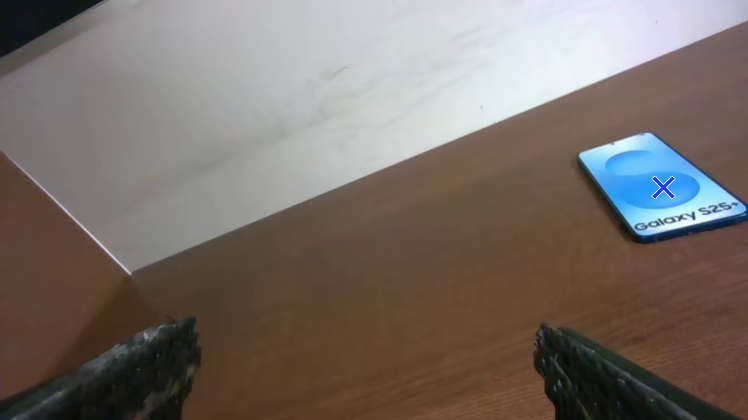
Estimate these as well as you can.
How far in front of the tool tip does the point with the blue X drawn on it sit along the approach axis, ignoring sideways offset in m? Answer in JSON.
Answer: {"answer_m": 0.234}
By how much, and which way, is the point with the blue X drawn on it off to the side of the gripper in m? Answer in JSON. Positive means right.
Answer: {"right_m": 0.253}
